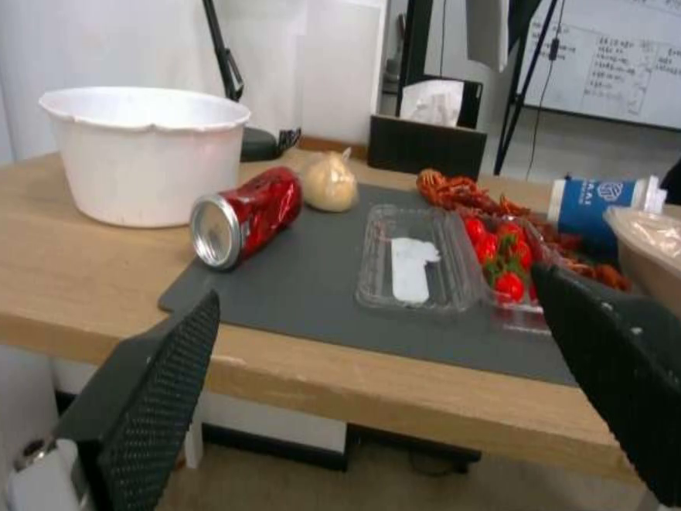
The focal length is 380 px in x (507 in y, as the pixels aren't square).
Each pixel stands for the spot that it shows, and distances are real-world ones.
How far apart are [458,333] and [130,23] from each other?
92.0 cm

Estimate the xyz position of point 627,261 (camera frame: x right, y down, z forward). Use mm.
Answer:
(271, 4, 351)

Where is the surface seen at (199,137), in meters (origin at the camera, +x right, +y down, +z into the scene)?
(-0.149, -0.094, 0.397)

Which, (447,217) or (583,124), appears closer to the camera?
(447,217)

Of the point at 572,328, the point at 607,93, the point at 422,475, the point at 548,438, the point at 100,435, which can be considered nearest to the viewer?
the point at 100,435

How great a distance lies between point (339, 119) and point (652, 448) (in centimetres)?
78.8

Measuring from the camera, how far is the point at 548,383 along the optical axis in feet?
0.924

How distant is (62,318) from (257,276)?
0.511 ft

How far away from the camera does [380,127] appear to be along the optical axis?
738mm

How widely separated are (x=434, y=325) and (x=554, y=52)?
254.0 cm

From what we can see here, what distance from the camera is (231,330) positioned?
29.2 cm

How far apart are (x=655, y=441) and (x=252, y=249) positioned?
344mm

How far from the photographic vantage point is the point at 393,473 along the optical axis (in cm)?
119.7

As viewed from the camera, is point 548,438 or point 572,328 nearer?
point 572,328

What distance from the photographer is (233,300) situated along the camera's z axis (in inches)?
12.74

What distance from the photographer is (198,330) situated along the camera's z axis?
0.340 ft

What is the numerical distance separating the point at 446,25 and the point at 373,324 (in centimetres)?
260.4

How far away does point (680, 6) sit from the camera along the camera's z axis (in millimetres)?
2176

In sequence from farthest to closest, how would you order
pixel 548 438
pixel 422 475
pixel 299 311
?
pixel 422 475 → pixel 299 311 → pixel 548 438

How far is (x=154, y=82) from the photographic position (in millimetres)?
893

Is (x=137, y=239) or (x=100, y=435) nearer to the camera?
(x=100, y=435)

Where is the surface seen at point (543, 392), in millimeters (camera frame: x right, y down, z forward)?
(147, 75, 271)

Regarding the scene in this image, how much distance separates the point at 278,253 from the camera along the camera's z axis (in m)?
0.408
